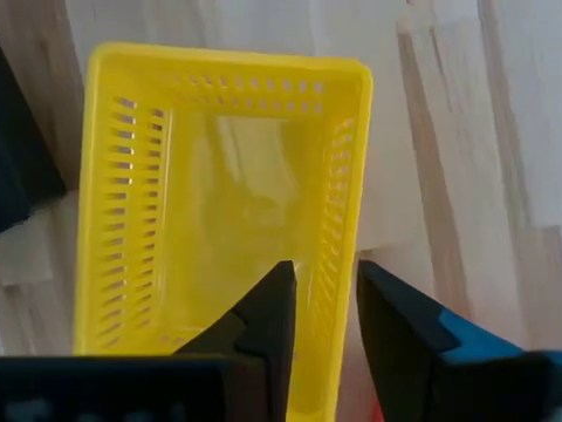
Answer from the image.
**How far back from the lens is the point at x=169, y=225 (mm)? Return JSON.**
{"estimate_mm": 219}

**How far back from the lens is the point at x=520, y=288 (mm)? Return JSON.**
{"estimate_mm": 204}

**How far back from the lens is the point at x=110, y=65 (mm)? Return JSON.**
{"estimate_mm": 155}

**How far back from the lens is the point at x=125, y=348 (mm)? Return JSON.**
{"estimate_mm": 193}

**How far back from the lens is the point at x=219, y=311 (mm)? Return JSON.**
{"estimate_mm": 221}

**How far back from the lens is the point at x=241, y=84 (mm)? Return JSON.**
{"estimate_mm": 167}

